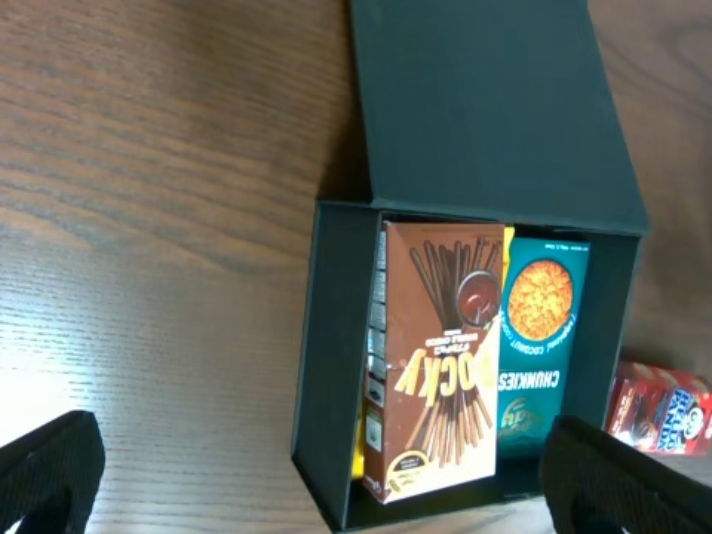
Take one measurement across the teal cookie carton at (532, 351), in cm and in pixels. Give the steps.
Physical size ≈ 15.8 cm
Edge pixels: (516, 455), (551, 240)
Apparent size = √((551 − 516)² + (455 − 240)²) = 218 px
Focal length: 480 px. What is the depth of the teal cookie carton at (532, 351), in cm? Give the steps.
Depth = focal length × physical size / apparent size = 480 × 15.8 / 218 = 34.8 cm
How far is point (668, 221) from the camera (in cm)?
43.2
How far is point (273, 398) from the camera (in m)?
0.32
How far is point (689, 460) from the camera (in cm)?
50.5
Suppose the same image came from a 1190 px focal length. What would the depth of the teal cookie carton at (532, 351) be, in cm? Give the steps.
Depth = focal length × physical size / apparent size = 1190 × 15.8 / 218 = 86.2 cm
